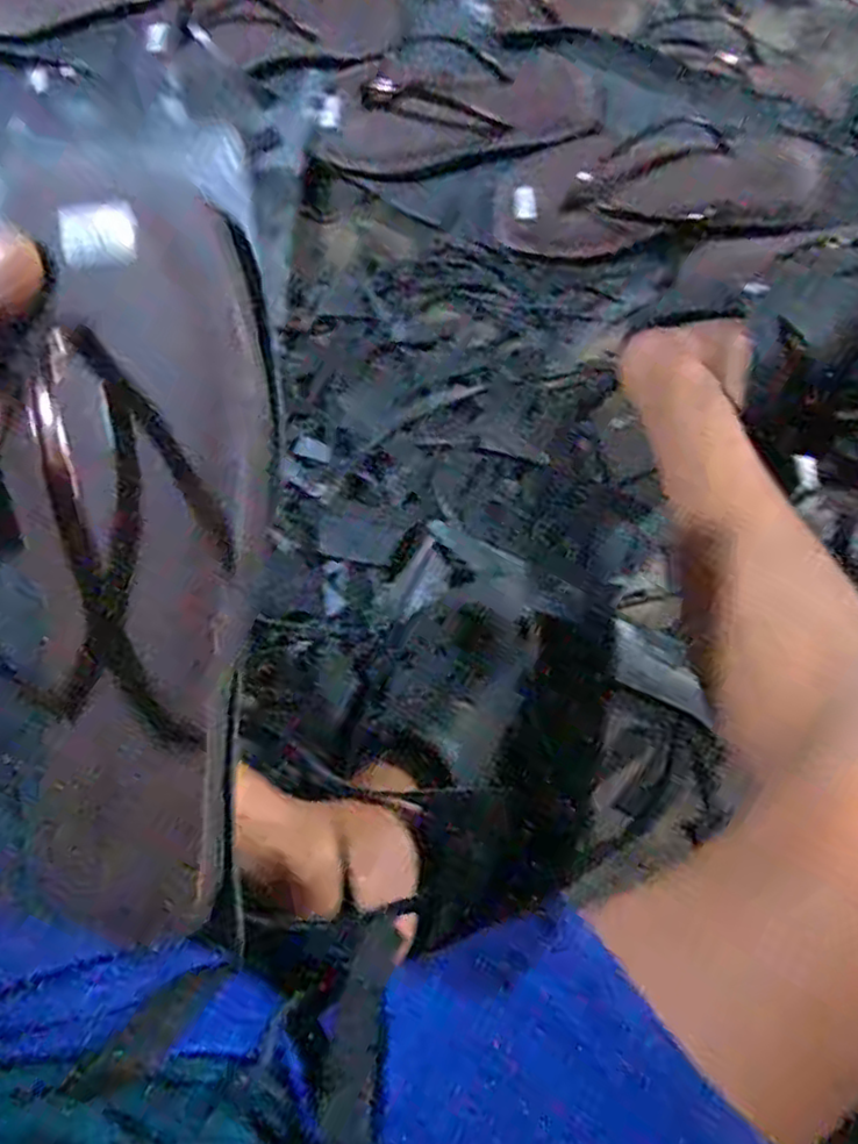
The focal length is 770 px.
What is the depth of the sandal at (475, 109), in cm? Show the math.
Opposite edges: (317, 151), (595, 87)
Actual span: about 24.8 cm
Span in pixels = sqrt((595 - 317)^2 + (151 - 87)^2) = 285 px
Distance = focal length * actual span / span in pixels = 770 * 24.8 / 285 = 67.0 cm
